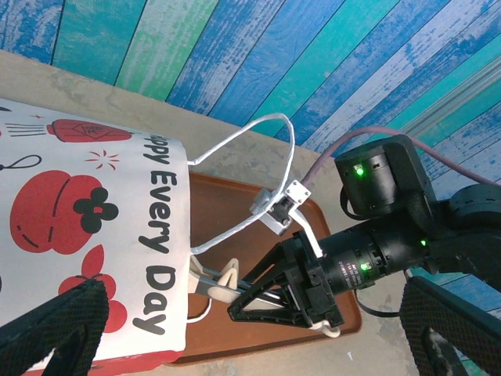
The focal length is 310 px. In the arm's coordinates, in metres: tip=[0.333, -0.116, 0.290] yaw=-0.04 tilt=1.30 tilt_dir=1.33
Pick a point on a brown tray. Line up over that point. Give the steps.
Brown tray: at (221, 201)
Going straight down, the gripper lands: below the picture
Error right in the picture ≈ 0.120 m
Error up in the picture ≈ 0.290 m
Picture right, in the arm's axes = (cos(yaw), sin(yaw)) = (cos(-0.04), sin(-0.04)) = (0.999, -0.040)
Picture up, in the arm's axes = (-sin(yaw), cos(yaw)) = (0.040, 0.999)
Move = error right × picture right + error up × picture up = 0.120 × (0.999, -0.040) + 0.290 × (0.040, 0.999) = (0.131, 0.285) m
Target = tip + move = (0.333, -0.116) + (0.131, 0.285) = (0.464, 0.169) m
Length of the move = √(0.131² + 0.285²) = 0.314 m
Lined up to begin with (within 0.02 m)? 0.314 ≥ 0.02, so no
